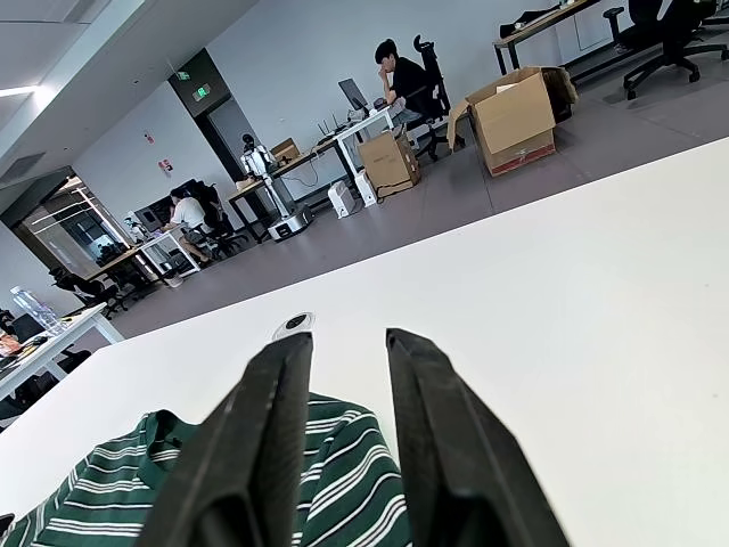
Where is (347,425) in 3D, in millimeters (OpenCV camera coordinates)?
(-9, 84, 231)

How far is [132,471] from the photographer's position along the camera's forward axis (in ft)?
0.989

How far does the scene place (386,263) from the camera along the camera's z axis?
1.534 feet

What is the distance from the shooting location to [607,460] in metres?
0.175

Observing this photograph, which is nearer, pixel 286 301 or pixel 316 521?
pixel 316 521

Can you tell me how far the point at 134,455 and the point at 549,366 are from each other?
1.164 feet

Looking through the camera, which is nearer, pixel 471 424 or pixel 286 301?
pixel 471 424

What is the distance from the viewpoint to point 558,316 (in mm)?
262

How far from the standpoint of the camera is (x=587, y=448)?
0.183 meters

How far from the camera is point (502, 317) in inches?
11.36

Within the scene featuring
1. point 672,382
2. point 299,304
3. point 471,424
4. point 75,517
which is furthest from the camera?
point 299,304

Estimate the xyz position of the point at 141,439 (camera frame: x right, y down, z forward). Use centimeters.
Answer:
(-20.4, 13.0, 32.2)

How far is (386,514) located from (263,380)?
145 mm

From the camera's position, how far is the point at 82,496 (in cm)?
30.1

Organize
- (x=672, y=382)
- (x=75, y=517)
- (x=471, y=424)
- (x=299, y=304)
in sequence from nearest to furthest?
(x=471, y=424) → (x=672, y=382) → (x=75, y=517) → (x=299, y=304)

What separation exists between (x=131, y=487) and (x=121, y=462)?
0.142 ft

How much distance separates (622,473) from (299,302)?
40.4 centimetres

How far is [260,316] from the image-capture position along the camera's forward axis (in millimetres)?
527

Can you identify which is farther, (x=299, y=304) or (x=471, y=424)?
(x=299, y=304)

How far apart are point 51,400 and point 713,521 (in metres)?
0.984

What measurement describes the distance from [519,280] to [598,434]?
0.158m

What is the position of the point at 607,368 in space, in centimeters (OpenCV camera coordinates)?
(15.2, 4.2, 21.4)

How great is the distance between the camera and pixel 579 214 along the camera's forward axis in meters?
0.353
